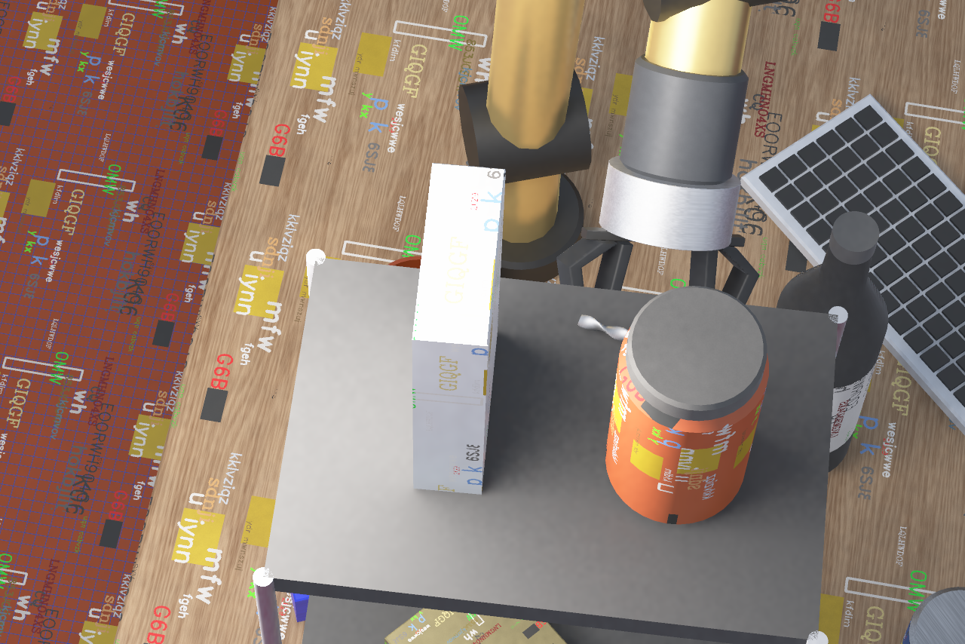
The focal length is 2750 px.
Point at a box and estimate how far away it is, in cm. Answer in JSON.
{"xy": [456, 326], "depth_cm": 126.9}
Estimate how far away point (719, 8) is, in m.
1.607
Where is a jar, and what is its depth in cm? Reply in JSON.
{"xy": [686, 404], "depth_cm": 129.1}
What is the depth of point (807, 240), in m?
2.090
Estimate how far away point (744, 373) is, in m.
1.299
